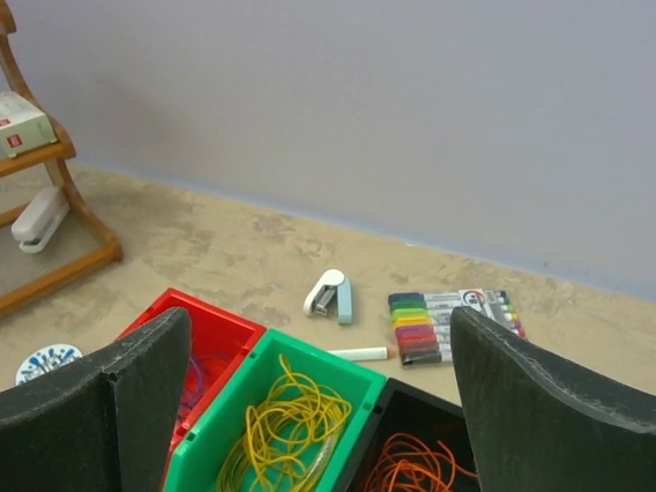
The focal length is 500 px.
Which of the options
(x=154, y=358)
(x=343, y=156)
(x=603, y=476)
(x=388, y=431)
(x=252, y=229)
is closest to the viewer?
(x=603, y=476)

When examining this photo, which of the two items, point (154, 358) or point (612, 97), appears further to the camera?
point (612, 97)

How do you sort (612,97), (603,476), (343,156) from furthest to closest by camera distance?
(343,156)
(612,97)
(603,476)

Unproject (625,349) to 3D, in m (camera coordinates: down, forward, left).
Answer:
(0.113, 0.544, -0.326)

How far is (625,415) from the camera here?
0.227 feet

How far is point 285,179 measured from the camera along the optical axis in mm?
707

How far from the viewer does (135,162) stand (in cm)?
80.3

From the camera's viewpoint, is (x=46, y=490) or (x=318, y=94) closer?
(x=46, y=490)

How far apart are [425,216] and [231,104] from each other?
0.293m

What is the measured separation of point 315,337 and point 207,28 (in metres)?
0.390

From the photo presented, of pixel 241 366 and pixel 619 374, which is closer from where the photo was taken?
pixel 241 366

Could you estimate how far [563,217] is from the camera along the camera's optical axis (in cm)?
58.6

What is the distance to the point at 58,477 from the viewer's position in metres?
0.074

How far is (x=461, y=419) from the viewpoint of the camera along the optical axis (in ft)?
1.313

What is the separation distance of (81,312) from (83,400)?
1.869 feet

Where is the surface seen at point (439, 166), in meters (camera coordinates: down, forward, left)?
(-0.094, 0.606, -0.133)

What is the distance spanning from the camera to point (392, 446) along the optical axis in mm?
433

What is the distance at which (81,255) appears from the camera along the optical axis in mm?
661

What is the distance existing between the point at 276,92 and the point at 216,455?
423mm

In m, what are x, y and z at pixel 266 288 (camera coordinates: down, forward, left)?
(0.052, 0.618, 0.077)

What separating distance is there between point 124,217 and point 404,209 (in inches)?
15.90

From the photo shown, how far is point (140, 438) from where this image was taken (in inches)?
4.20

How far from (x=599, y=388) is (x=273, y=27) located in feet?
1.872
